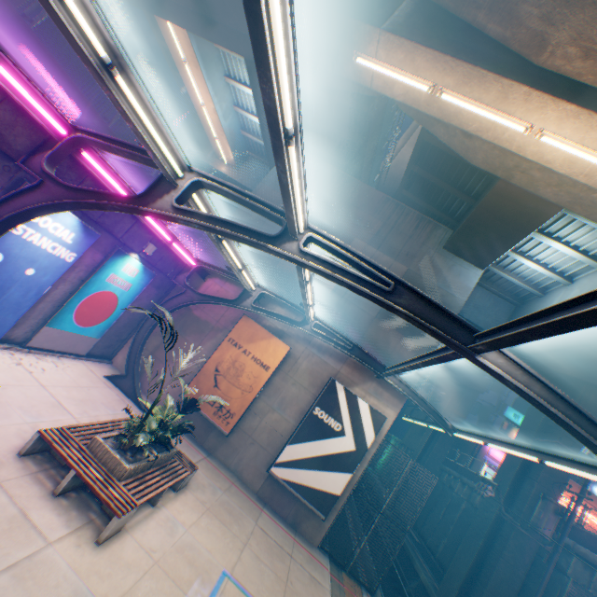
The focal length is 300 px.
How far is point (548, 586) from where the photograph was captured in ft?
45.7

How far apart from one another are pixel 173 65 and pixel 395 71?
58.8ft

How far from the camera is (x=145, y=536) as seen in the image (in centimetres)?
660

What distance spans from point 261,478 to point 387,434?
153 feet

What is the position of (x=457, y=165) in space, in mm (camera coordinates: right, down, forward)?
(6685, -5587, 12547)

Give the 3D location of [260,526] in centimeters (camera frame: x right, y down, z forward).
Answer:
(-128, 774, 1013)

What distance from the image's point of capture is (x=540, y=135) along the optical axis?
6812mm

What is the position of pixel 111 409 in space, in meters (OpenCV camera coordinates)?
(-6.55, 3.87, 10.46)

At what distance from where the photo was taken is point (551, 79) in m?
6.32

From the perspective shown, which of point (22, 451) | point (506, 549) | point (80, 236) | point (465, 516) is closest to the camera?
point (22, 451)

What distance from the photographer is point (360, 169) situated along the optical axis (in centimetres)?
1595

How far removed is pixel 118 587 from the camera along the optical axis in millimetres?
5242

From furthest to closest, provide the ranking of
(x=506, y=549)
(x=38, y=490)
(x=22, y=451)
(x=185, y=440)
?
(x=506, y=549) > (x=185, y=440) > (x=22, y=451) > (x=38, y=490)

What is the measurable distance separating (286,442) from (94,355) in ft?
30.0

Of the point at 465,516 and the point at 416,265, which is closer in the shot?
the point at 416,265

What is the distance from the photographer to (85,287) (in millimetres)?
10547

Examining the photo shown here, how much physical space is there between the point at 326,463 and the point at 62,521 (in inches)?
331

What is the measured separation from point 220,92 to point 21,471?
721 inches

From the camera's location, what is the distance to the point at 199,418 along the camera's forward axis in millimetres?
13195

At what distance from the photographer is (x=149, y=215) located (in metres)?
6.21

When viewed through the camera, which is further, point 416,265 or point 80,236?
point 416,265

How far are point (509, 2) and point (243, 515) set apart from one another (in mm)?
15260

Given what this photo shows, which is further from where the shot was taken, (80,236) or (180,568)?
(80,236)
